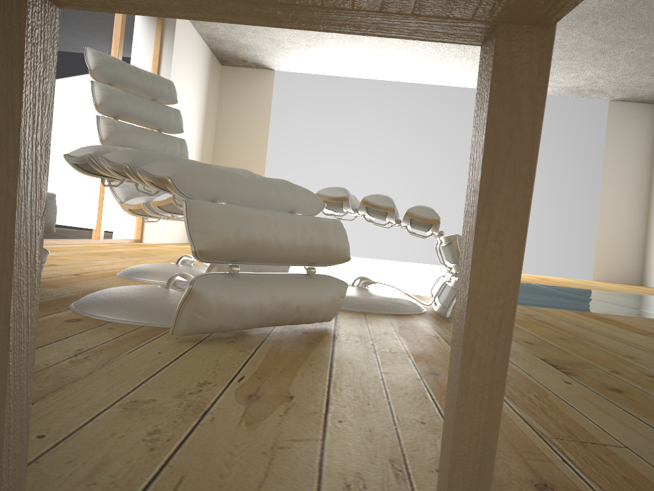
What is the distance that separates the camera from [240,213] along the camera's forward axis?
4.24 feet

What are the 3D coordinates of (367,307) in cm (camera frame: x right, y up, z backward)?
(14, -22, -207)

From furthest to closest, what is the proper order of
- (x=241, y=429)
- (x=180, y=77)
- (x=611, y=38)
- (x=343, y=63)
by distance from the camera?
(x=343, y=63) → (x=180, y=77) → (x=611, y=38) → (x=241, y=429)

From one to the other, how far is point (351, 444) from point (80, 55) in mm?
4362

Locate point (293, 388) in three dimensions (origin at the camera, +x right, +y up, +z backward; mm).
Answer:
(-54, -232, -962)

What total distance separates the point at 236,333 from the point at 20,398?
39.3 inches

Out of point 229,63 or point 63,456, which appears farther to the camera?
point 229,63

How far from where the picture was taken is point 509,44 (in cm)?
34

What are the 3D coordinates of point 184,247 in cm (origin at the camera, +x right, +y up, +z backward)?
(-140, -2, -575)

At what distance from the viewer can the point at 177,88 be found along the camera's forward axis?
6198 millimetres

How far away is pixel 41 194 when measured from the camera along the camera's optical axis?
0.40 m

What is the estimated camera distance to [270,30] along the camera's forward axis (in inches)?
252

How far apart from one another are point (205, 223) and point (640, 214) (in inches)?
316

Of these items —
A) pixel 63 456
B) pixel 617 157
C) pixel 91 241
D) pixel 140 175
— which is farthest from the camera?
pixel 617 157

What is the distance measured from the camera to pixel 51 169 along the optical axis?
4079mm

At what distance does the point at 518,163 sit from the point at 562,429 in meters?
0.65

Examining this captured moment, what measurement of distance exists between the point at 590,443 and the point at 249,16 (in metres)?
0.74

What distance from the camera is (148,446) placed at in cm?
66

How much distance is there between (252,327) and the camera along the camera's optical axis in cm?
137

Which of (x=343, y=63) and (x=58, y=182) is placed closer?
(x=58, y=182)

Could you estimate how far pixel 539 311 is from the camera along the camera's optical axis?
2.72 metres

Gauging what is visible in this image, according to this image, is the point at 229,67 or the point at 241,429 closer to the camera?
the point at 241,429

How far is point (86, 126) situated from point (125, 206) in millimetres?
2514
